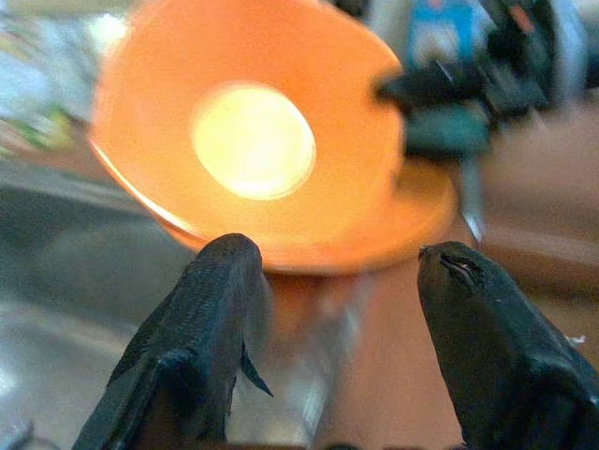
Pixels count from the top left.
how far is it the surface at 348,256 to the surface at 324,94
I need it in mm.

145

I want to know how far the surface at 103,316 is from the camera. I need it in mm.

371

Report the depth value at the surface at 302,286. I need it in mm.

220

What's the distance from my viewpoint to the surface at 348,256, in mm?

216

Measure how much further back the surface at 489,187 is relative to the surface at 161,77. I need it in mm.

96

Is the surface at 176,106 more than 600mm from where the picture was taken? Reply YES or NO.

NO.

Find the depth of the surface at 324,94. I need it in mm.

296

